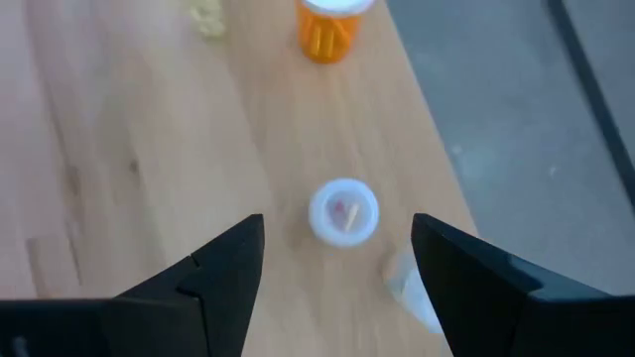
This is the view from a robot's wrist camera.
Input: Determine if the end effector, advanced 20 centimeters along its pointing direction, would still be short of the orange bottle at (327, 16). Format: JSON
Output: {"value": false}
Input: What planar move lines the claw up with the orange bottle at (327, 16), no forward motion? [cm] Format: JSON Count left and up as positive.
Output: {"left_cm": 0, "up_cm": 7}
